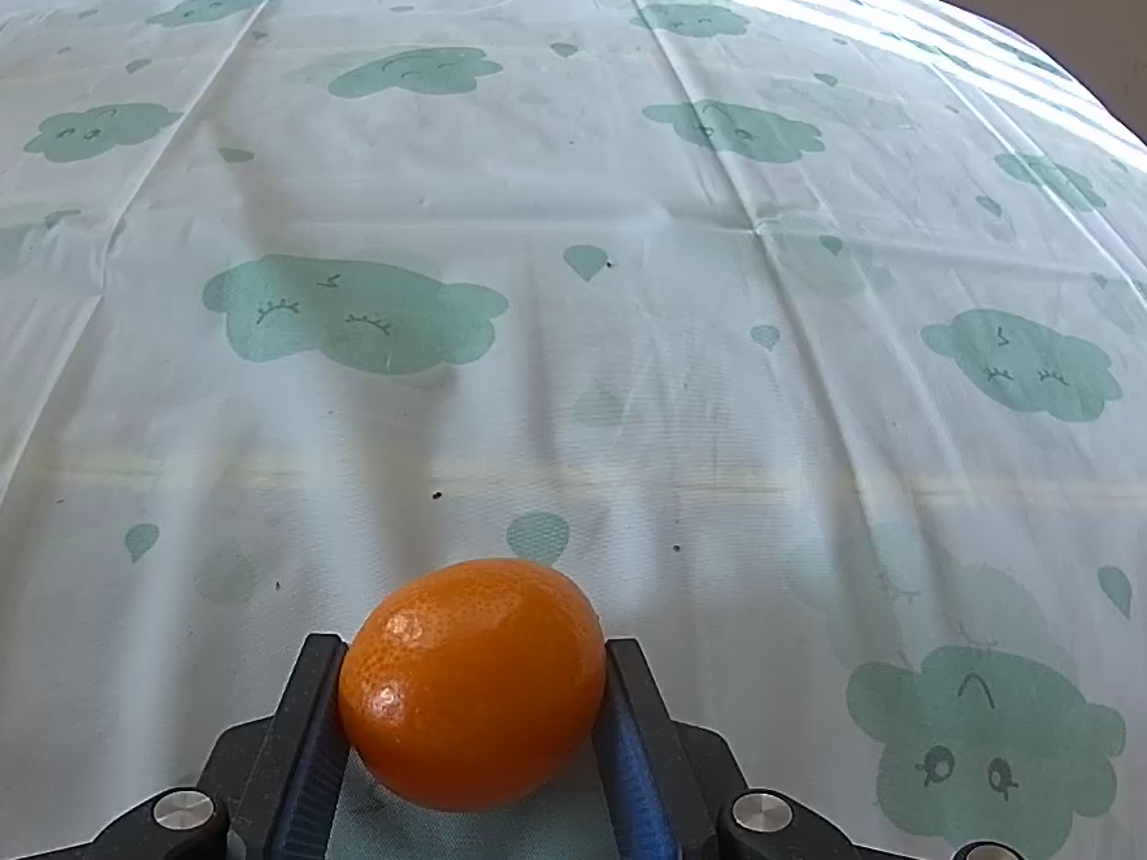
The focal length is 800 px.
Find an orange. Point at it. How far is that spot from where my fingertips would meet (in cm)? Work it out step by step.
Where the fingertips would meet: at (472, 672), depth ~ 12.9 cm
Orange: at (474, 677), depth ~ 9.8 cm
Ahead = object depth - fingertip depth = 9.8 - 12.9 = -3.1 cm
Right of the fingertips ~ 0.0 cm
Down from the fingertips ~ -0.8 cm
Straight-line distance = sqrt(ahead**2 + right**2 + down**2) = sqrt((-3.1)**2 + 0.0**2 + (-0.8)**2) = 3.2 cm
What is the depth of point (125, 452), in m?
0.16
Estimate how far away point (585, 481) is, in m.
0.16
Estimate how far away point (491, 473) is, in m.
0.16
